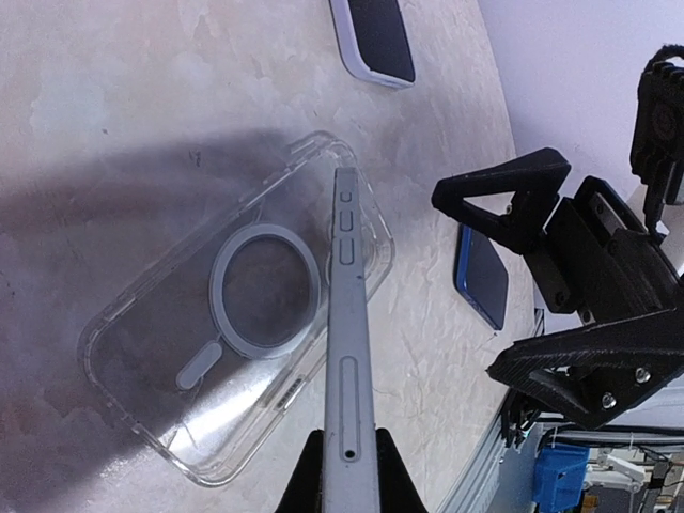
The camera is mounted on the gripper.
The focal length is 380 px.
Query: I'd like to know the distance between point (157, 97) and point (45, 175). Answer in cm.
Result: 4.9 centimetres
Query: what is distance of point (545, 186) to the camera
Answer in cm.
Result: 18.4 centimetres
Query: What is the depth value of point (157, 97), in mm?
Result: 115 millimetres
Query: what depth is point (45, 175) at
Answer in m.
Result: 0.085 metres
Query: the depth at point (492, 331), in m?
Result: 0.382 metres
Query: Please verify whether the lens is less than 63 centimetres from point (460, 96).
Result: yep
